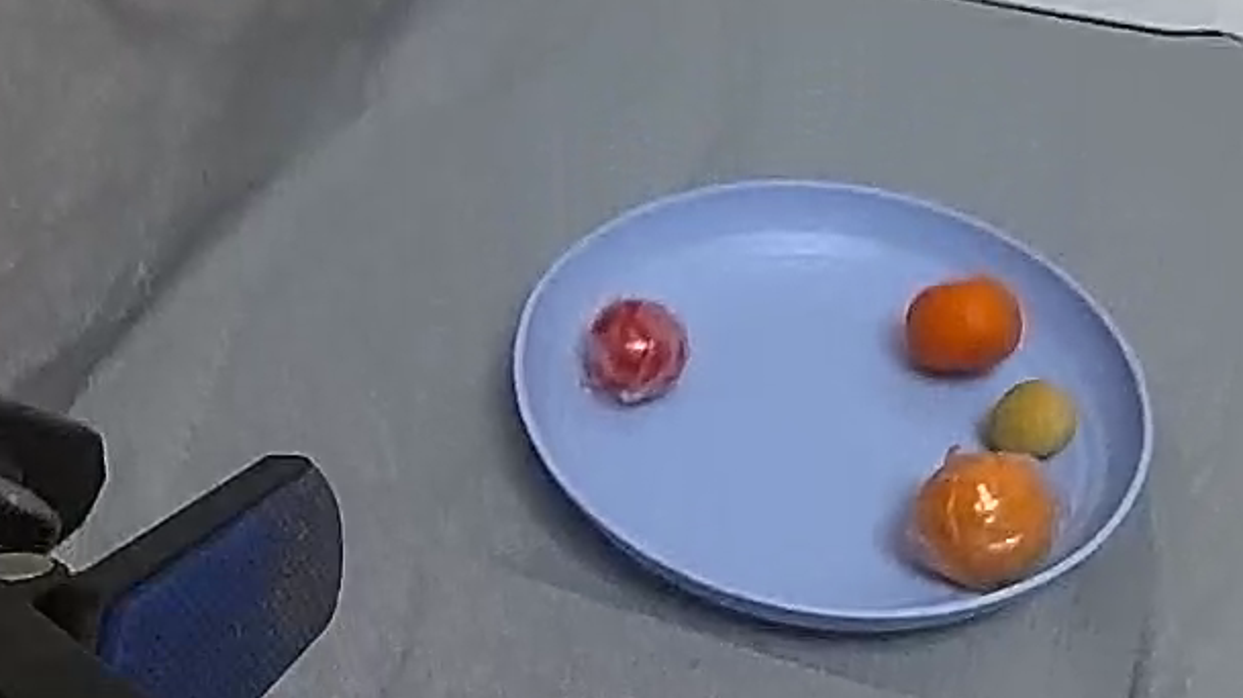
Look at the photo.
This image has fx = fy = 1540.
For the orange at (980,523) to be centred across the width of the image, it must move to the left.
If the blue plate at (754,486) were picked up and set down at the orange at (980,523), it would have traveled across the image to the right.
